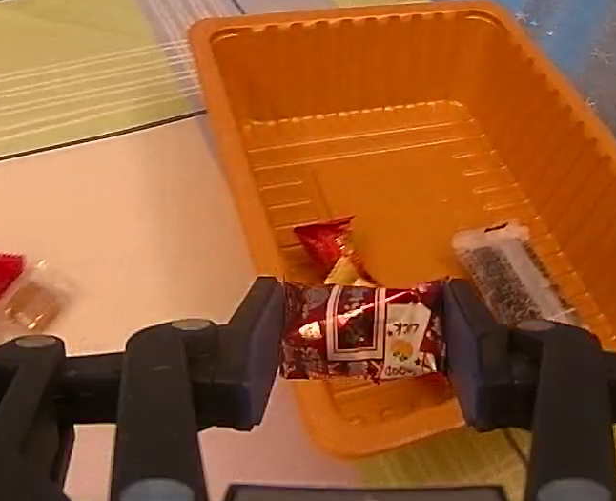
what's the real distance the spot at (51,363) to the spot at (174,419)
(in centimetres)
2.4 cm

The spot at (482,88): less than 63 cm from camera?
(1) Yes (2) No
(1) Yes

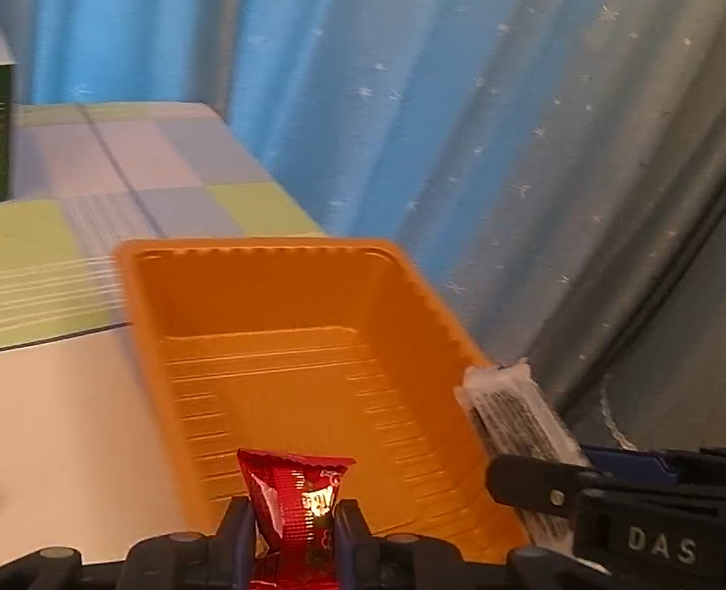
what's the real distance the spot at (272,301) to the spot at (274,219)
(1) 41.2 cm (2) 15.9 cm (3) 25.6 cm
(2) 15.9 cm

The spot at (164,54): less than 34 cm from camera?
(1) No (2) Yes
(1) No

